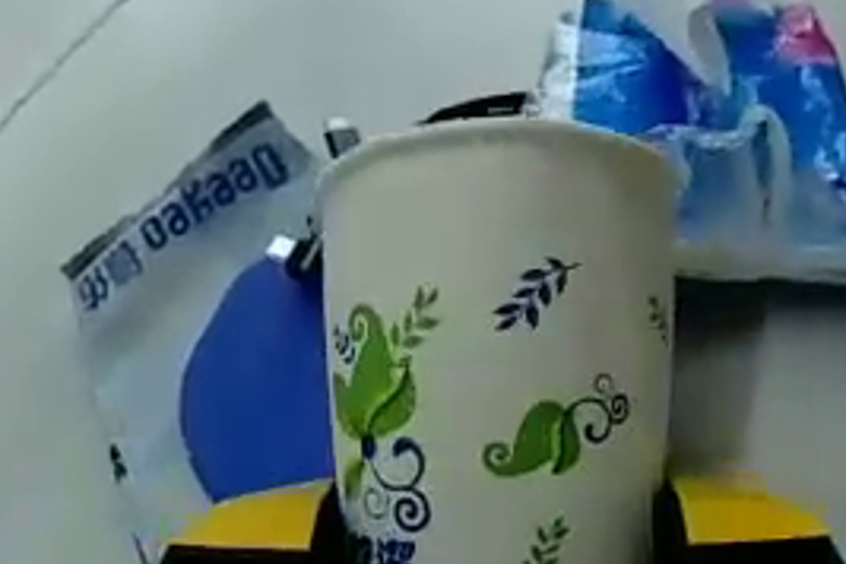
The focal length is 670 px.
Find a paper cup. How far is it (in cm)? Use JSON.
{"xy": [499, 248], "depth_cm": 9.3}
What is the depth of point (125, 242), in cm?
21.2
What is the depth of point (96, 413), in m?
0.192
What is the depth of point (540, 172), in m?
0.095
